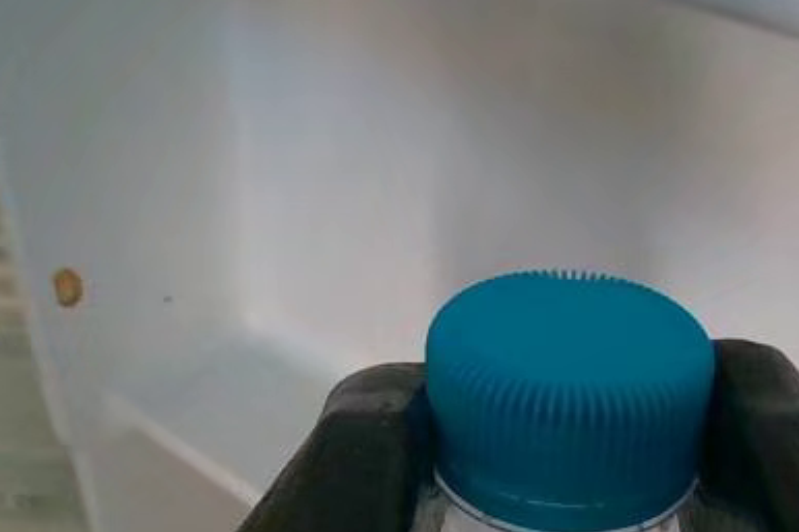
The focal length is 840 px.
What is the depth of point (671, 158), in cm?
20.0
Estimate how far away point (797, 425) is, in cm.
7.3
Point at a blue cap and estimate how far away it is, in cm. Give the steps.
Position in the image: (564, 398)
Edges: (426, 396), (705, 412)
Apparent size = √((705 − 426)² + (412 − 396)²) = 279 px
Physical size ≈ 2.7 cm
Depth = focal length × physical size ÷ apparent size = 840 × 2.7 ÷ 279 = 8.1 cm
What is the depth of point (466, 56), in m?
0.220
